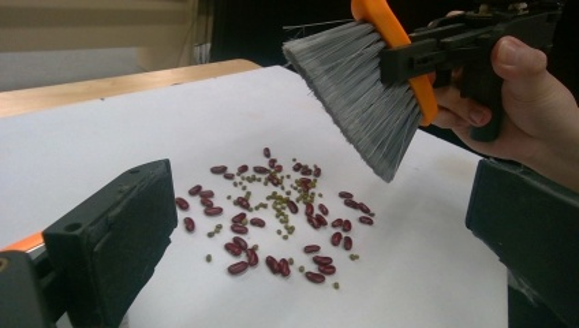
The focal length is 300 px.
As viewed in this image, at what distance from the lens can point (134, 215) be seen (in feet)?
0.223

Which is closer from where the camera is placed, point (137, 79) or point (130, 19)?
point (137, 79)

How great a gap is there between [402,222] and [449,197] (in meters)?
0.109

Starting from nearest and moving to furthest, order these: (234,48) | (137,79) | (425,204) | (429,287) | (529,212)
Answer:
(529,212)
(429,287)
(425,204)
(137,79)
(234,48)

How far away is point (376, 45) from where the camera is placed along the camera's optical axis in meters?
0.203

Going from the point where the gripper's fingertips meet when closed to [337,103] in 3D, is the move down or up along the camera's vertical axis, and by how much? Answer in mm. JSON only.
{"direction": "up", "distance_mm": 47}

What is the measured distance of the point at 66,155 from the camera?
28.4 centimetres

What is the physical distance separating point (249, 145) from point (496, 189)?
313 mm

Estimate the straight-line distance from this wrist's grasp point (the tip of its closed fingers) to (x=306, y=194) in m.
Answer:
0.206

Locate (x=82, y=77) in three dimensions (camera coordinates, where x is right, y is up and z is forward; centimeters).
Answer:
(-95.3, 39.9, 135.9)

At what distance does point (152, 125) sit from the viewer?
362 mm

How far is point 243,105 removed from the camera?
467 millimetres

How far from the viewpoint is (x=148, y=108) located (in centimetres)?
39.2

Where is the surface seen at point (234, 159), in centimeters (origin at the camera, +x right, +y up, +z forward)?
(-6.2, 0.5, 34.3)

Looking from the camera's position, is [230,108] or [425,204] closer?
[425,204]

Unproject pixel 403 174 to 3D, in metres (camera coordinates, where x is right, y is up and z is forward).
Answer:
(0.159, -0.015, 0.408)

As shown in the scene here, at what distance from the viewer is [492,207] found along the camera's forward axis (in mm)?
83

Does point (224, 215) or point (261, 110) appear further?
point (261, 110)

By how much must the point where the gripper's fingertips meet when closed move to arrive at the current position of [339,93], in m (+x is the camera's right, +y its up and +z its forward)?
(0.024, 0.054, 0.087)

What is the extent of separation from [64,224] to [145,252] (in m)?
0.020

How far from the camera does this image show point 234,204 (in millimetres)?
283

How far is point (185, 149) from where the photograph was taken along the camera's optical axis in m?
0.338

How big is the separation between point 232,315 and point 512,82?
0.256m

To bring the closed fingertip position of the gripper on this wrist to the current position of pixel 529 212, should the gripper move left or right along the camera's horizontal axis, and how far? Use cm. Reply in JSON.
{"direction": "right", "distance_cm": 5.0}

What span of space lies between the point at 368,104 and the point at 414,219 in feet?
0.590

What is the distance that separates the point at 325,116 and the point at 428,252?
0.286 meters

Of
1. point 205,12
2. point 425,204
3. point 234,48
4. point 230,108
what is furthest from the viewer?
point 205,12
